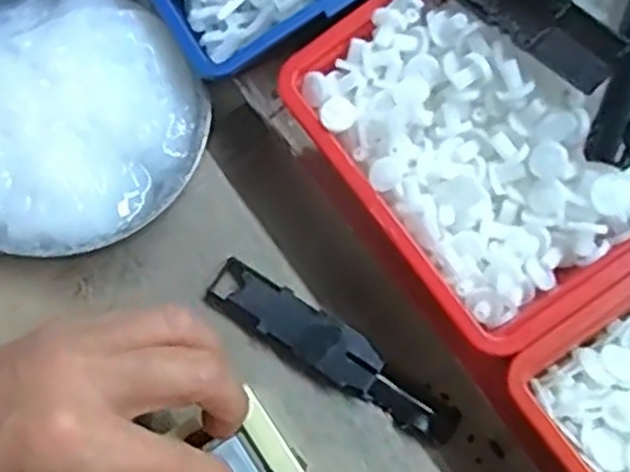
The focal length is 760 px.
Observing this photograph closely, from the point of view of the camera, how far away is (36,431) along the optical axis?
0.222m

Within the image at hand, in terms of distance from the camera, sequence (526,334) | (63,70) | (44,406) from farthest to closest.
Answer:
(63,70), (526,334), (44,406)

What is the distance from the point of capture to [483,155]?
0.314 metres

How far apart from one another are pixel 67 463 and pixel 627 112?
0.230 meters

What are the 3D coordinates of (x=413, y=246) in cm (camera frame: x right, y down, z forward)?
(3.8, 0.4, 30.2)

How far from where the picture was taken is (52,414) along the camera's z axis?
0.730ft

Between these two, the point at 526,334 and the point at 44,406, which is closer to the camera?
the point at 44,406

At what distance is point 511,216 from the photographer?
0.310 meters

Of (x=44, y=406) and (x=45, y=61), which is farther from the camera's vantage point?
(x=45, y=61)

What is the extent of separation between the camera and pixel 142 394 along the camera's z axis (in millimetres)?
243

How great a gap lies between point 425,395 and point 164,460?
13.4 cm

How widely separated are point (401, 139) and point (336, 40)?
4.8 centimetres

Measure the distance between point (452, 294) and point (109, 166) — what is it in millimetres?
153

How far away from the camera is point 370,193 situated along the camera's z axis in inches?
11.98

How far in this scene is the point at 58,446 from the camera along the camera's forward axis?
0.727ft

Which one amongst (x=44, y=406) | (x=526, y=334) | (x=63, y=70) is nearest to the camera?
(x=44, y=406)

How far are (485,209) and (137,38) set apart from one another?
0.548 ft

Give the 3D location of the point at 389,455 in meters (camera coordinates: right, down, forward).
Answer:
(0.032, 0.094, 0.326)

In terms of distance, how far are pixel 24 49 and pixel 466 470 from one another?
26.4 centimetres

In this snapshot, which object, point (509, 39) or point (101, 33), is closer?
point (509, 39)

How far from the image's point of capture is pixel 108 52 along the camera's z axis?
32.7 cm

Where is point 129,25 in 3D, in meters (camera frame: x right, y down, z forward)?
(-0.083, -0.094, 0.338)

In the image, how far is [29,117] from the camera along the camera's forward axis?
31.7 centimetres
